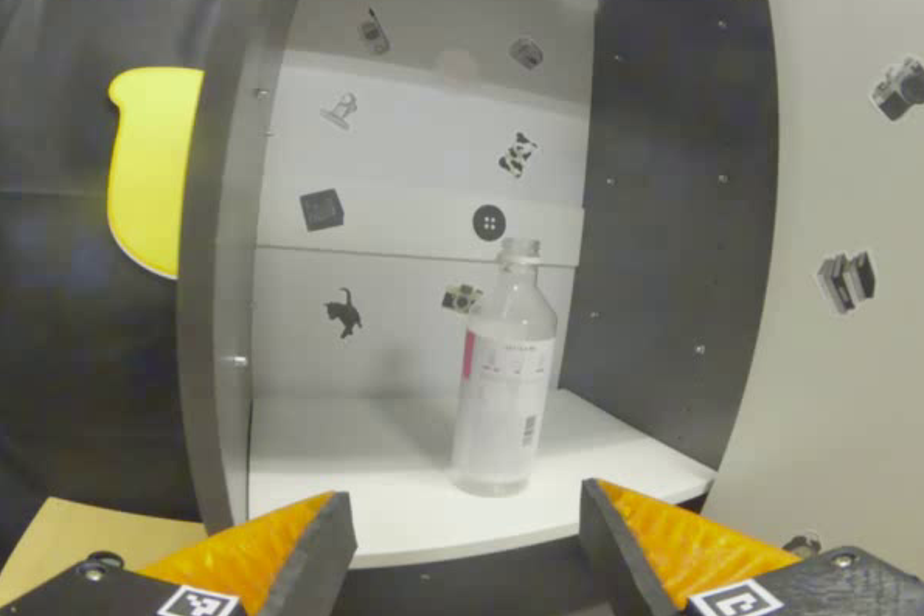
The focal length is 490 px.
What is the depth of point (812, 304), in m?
0.347
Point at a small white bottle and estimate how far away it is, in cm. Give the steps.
Position in the image: (513, 325)
Opposite edges: (464, 362), (550, 372)
Size in the image = √((550 − 464)² + (372 − 362)²) = 87 px
True size ≈ 6.7 cm
Distance from the camera = focal length × true size ÷ size in the image = 490 × 6.7 ÷ 87 = 37.7 cm
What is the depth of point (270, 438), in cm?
44.3
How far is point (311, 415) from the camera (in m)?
0.522
